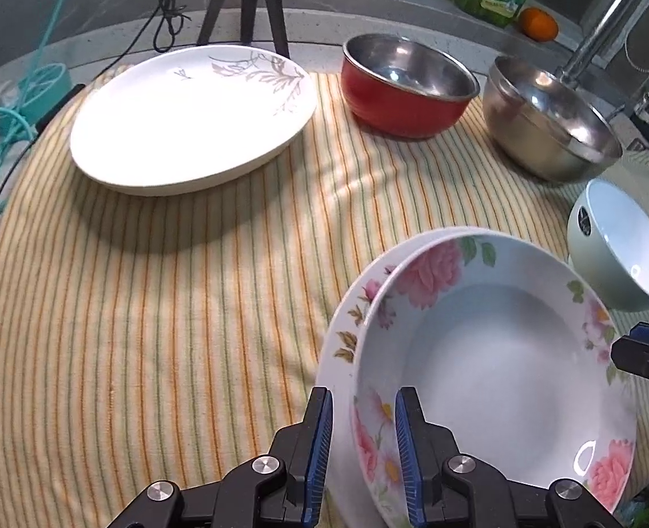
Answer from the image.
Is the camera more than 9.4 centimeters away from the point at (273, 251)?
Yes
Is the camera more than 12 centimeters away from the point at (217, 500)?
No
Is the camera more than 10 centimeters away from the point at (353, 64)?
Yes
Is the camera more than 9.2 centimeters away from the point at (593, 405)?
Yes
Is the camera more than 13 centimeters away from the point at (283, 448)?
No
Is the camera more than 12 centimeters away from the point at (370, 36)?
Yes
